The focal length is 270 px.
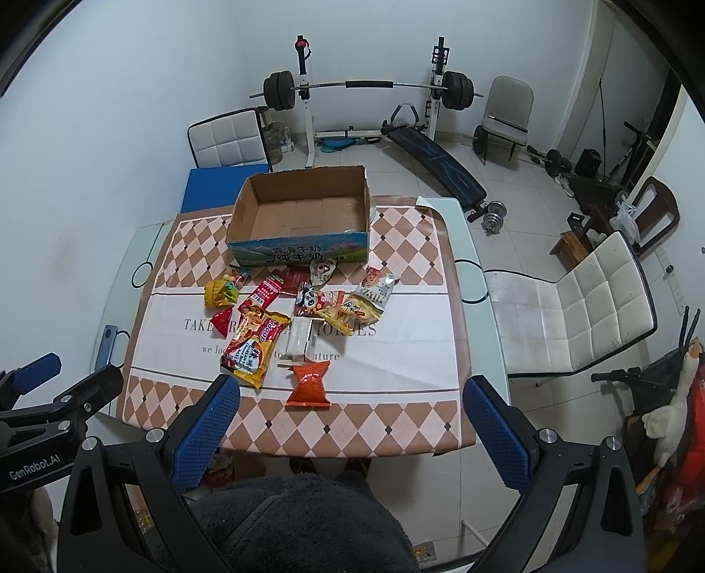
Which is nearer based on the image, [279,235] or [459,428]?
[459,428]

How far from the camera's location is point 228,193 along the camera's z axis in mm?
1121

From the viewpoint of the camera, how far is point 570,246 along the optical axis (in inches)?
52.51

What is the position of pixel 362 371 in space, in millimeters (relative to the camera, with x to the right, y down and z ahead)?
(25, 149, 543)

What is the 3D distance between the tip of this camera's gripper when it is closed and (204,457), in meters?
0.079

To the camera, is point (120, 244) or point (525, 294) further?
point (525, 294)

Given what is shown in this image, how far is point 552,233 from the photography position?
163.5 cm

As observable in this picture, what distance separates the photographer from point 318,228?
27.95 inches

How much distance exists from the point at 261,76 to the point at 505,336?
239.5 centimetres

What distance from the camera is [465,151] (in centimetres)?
208.4

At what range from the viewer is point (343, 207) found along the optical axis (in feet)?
2.436

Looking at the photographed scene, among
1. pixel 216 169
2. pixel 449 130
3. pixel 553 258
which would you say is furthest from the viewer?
pixel 449 130

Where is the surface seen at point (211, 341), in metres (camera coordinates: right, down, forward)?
(-0.328, 0.100, 0.578)

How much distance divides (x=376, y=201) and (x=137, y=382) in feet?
2.736

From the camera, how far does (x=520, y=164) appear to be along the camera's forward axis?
2.040 meters

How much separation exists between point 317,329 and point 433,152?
1773 millimetres

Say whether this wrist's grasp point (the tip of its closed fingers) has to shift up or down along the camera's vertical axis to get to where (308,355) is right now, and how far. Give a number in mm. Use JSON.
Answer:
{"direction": "down", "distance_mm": 79}

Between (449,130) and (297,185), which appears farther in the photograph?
(449,130)

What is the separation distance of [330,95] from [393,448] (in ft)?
7.672

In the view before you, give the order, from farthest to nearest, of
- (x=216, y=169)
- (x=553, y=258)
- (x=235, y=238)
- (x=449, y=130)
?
1. (x=449, y=130)
2. (x=553, y=258)
3. (x=216, y=169)
4. (x=235, y=238)

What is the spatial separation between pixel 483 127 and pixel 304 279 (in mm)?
2087

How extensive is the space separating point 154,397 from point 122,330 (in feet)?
0.846

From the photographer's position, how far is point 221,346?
573 millimetres

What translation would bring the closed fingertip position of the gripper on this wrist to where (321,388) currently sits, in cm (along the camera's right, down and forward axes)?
(-5.6, 13.6, 37.2)

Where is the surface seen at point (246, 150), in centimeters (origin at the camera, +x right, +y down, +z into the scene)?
(-52.8, -74.7, 116.2)

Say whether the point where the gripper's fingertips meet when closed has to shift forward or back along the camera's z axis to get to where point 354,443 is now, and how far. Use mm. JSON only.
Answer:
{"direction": "forward", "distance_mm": 348}

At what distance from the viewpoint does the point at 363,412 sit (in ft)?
1.662
